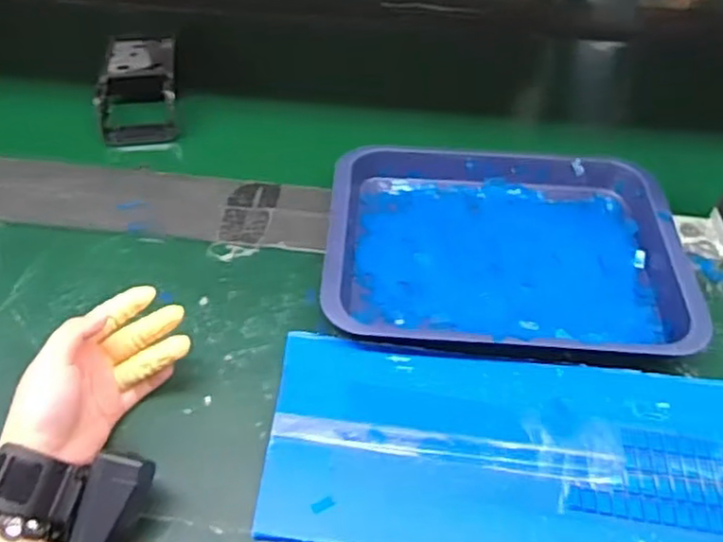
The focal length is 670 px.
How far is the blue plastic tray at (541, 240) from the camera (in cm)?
55.6
